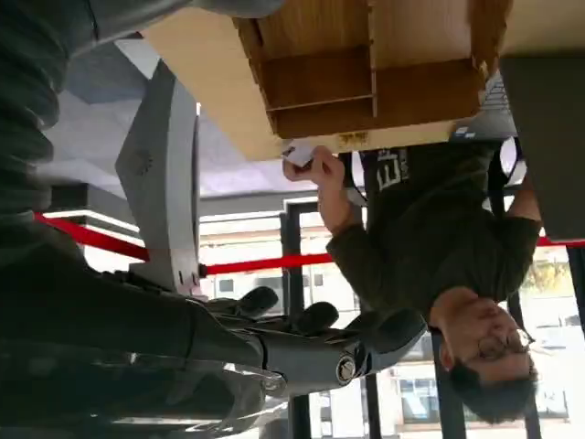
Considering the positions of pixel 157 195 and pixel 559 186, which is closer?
pixel 559 186

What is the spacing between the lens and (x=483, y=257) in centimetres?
100.6

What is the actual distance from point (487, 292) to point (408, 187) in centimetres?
34.8

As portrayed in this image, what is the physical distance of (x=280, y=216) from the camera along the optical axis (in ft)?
12.67

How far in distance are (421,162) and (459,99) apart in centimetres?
76.8

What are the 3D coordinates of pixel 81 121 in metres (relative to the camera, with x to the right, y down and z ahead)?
(-1.137, -0.533, 2.212)

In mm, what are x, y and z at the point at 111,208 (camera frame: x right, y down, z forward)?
(-1509, -95, 3417)

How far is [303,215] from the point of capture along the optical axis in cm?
389.3

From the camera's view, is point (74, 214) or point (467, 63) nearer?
point (467, 63)

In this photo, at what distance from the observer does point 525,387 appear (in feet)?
2.46

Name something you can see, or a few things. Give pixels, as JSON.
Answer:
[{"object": "wooden compartment box", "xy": [368, 73]}, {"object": "white card", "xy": [300, 154]}]

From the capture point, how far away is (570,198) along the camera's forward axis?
39.7 cm

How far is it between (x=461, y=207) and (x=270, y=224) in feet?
9.70

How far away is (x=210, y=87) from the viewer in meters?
0.54

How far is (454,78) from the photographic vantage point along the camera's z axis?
356 mm

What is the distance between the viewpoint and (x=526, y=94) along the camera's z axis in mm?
456

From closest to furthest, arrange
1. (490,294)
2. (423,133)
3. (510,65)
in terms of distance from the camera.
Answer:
(510,65)
(423,133)
(490,294)

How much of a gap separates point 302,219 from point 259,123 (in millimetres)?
3246
